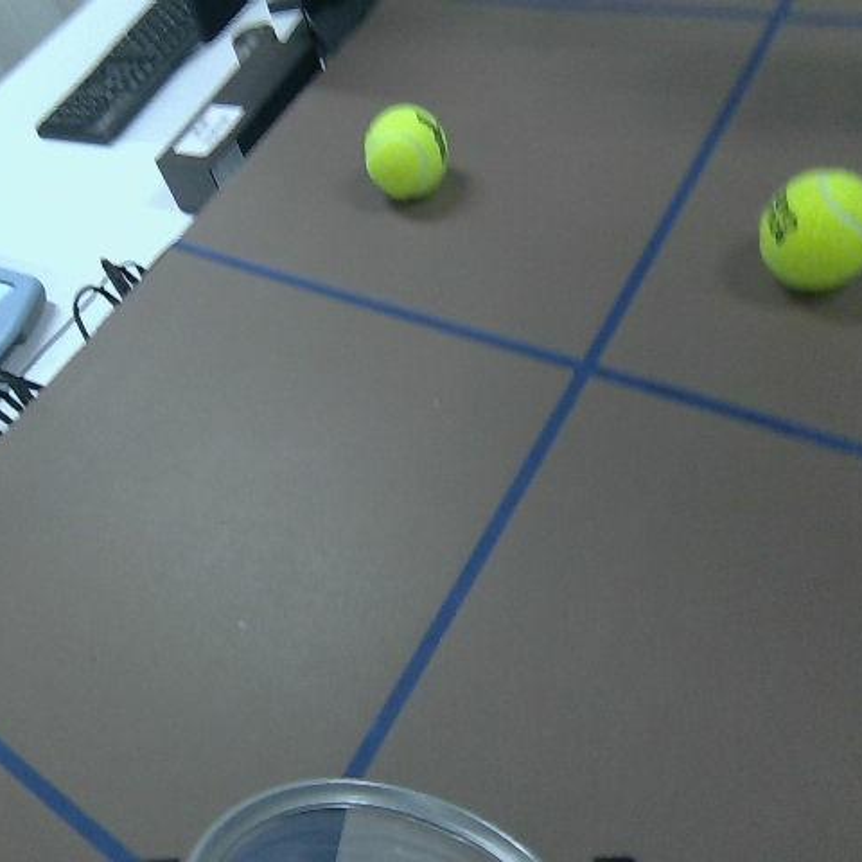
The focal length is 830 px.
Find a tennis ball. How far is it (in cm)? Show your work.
Location: (819, 234)
Endpoints: (821, 169), (821, 291)
Size in the image = 291 - 169 = 122 px
True size ≈ 7.5 cm
Distance = focal length · true size / size in the image = 830 · 7.5 / 122 = 51.0 cm
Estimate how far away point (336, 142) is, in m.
0.79
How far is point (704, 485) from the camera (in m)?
0.49
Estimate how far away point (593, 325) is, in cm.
58.2
